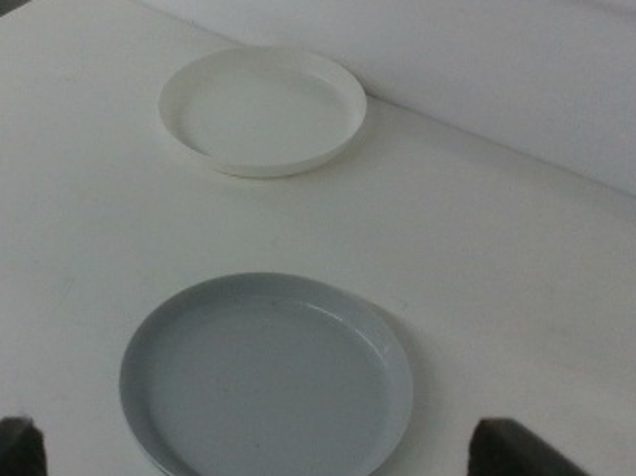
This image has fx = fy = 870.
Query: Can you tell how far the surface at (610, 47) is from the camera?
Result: 0.679m
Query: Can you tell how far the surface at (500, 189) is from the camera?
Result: 0.714m
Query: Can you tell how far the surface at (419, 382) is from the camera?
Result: 0.572m
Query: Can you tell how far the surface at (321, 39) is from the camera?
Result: 0.816m
